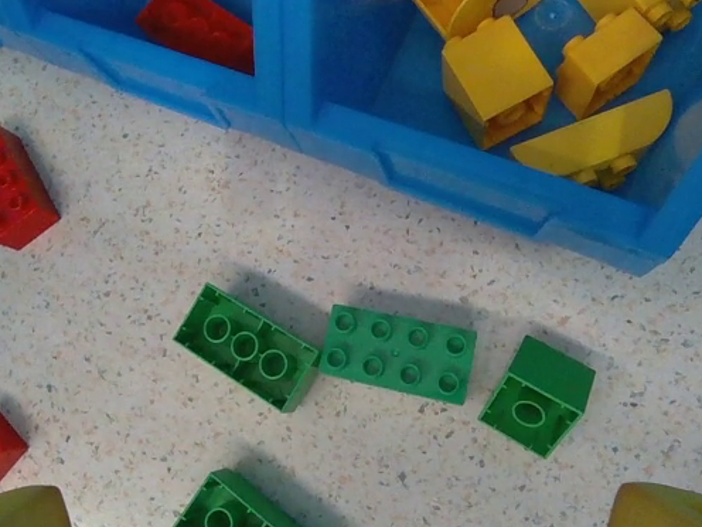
An instruction says 'move ___ from the small green brick at <404, 354> to reach the yellow brick at <605, 64>' in the camera's view. Which word would make it wrong, right or left?
Answer: left
If this image were mirrored left-to-right, would the small green brick at <404, 354> then be to the right or left of the yellow brick at <605, 64>?
Answer: right
